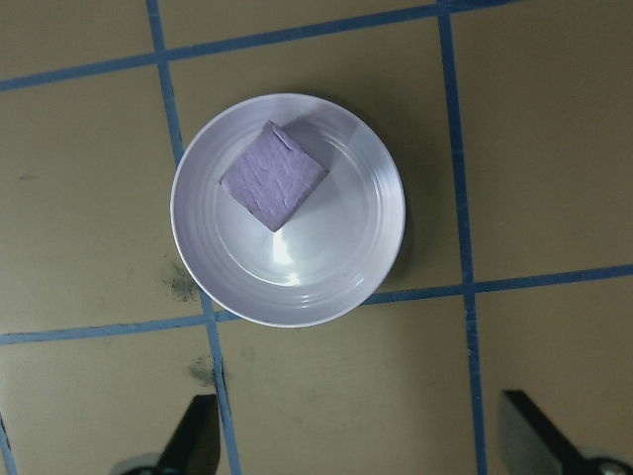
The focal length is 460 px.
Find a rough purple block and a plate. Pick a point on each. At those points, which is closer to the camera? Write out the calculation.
Rough purple block: at (275, 175), depth ≈ 35.0 cm
Plate: at (302, 274), depth ≈ 41.7 cm
Comparison: 35.0 < 41.7
Closer to the camera: rough purple block
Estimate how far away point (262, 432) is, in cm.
44.9
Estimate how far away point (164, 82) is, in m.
0.399
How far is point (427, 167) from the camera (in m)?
0.395
